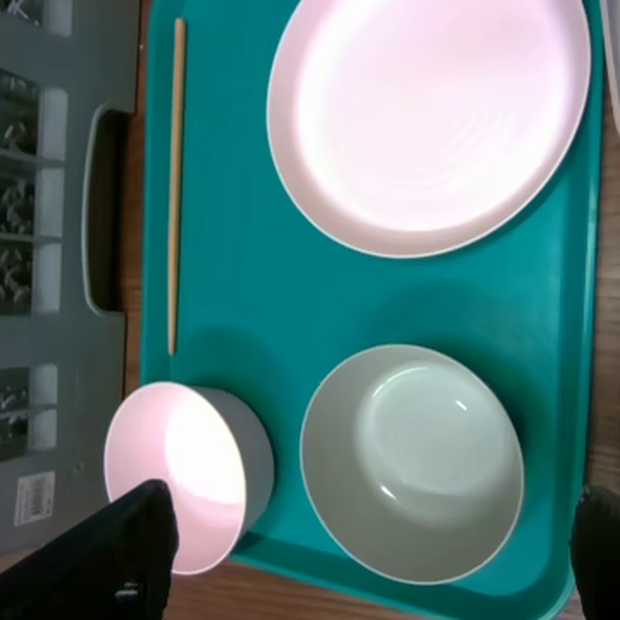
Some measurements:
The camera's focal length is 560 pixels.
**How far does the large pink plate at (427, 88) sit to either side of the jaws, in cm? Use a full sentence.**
To be in line with the large pink plate at (427, 88), the fingertips should slide 3.1 cm to the right.

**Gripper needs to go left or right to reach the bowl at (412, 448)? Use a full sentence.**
Aligning the TCP with the bowl at (412, 448) requires a shift to the right.

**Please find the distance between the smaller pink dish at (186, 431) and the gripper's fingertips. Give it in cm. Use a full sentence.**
The gap between the jaw tips and the smaller pink dish at (186, 431) is about 32.0 cm.

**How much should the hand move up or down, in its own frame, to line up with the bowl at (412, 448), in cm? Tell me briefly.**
Shift 13.5 cm down.

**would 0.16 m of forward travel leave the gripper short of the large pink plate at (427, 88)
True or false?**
true

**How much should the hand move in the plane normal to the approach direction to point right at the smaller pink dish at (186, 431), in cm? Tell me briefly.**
It's 12.8 cm to the left and 16.6 cm down.

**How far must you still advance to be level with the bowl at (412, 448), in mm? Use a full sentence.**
Along where the gripper points, the separation between its tips and the bowl at (412, 448) is 187 mm.

